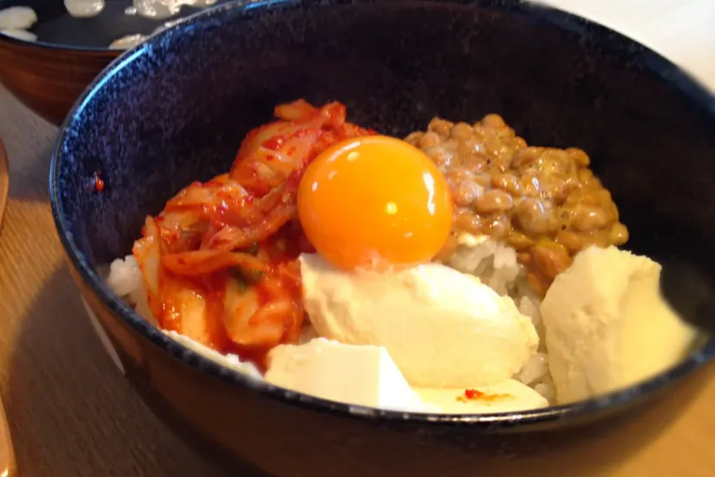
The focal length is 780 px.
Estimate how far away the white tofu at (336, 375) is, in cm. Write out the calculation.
Opposite edges: (264, 378), (424, 403)
Actual span ≈ 3.2 cm
Span in the image = √((424 − 264)² + (403 − 378)²) = 162 px
Distance = focal length × actual span / span in the image = 780 × 3.2 / 162 = 15.4 cm
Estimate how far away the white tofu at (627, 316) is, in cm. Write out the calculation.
Opposite edges: (550, 375), (694, 332)
Actual span ≈ 3.4 cm
Span in the image = √((694 − 550)² + (375 − 332)²) = 150 px
Distance = focal length × actual span / span in the image = 780 × 3.4 / 150 = 17.7 cm
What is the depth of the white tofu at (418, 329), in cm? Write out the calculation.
Opposite edges: (307, 316), (536, 333)
Actual span ≈ 5.3 cm
Span in the image = √((536 − 307)² + (333 − 316)²) = 230 px
Distance = focal length × actual span / span in the image = 780 × 5.3 / 230 = 18.0 cm
